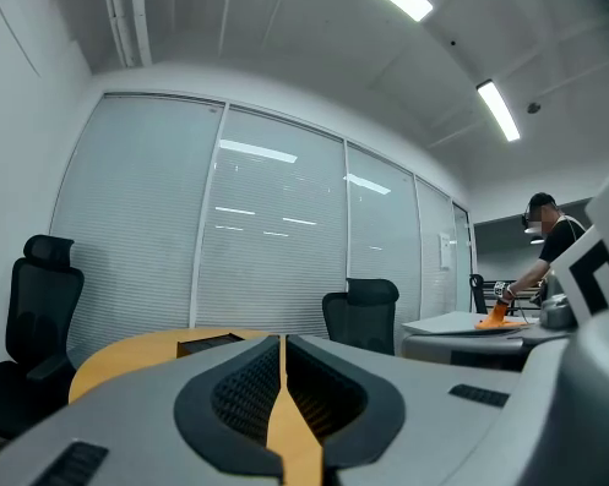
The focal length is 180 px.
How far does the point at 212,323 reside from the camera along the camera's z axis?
96.6 cm

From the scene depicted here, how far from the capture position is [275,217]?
1251mm

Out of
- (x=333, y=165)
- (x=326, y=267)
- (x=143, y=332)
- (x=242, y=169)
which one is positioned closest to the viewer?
(x=143, y=332)

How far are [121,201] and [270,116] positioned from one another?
1.28m

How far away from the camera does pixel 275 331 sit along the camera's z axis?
113.1cm

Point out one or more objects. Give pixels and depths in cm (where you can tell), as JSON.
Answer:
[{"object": "box", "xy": [212, 339], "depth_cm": 61.6}, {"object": "person", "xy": [547, 255]}]

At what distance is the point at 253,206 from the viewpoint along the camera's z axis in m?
1.19

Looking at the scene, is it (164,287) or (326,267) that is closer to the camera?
(164,287)

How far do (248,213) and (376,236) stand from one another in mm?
1158

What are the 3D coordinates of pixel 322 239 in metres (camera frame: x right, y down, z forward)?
(0.140, -0.028, 1.400)

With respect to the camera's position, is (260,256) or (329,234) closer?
(260,256)

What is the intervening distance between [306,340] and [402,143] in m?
2.81

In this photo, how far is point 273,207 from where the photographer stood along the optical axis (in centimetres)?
125.7

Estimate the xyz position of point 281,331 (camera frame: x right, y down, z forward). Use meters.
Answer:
(-0.148, 0.592, 1.151)

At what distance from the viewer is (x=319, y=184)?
1463 millimetres

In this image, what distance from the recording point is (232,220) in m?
1.11

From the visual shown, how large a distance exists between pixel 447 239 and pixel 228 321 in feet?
9.70

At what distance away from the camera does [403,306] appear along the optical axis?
1.74 meters
